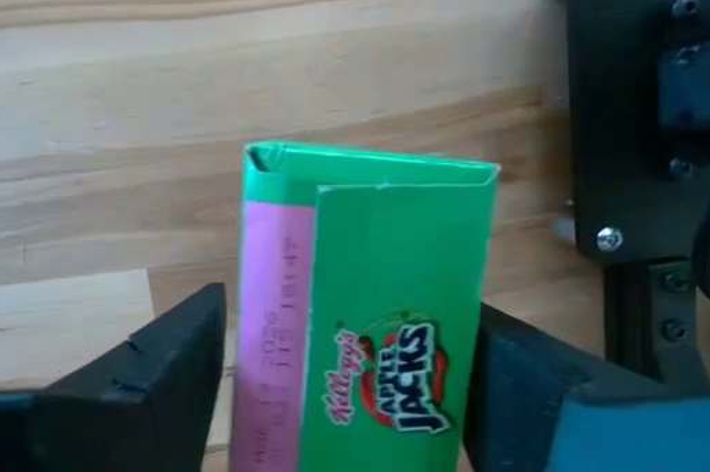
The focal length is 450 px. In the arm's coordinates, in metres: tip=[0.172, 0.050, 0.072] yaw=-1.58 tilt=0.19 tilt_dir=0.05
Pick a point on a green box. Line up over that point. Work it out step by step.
Green box: pixel (394, 319)
Spot straight below the gripper: (333, 300)
Offset right in the image ~ 0.006 m
Offset up in the image ~ 0.011 m (measured parallel to the ground, though from here the point appears below the landing spot)
Image right, in the arm's axes = (cos(yaw), sin(yaw)) = (cos(-1.58), sin(-1.58)) = (-0.009, -1.000)
Image up, in the arm's axes = (-sin(yaw), cos(yaw)) = (1.000, -0.009)
Move = offset right * image right + offset up * image up = 0.006 * (-0.009, -1.000) + 0.011 * (1.000, -0.009) = (0.011, -0.006) m
Target = tip + move = (0.172, 0.050) + (0.011, -0.006) = (0.183, 0.044) m
Length of the move = sqrt(0.011**2 + (-0.006)**2) = 0.013 m
Lined up before moving (within 0.02 m)? 0.013 < 0.02, so yes
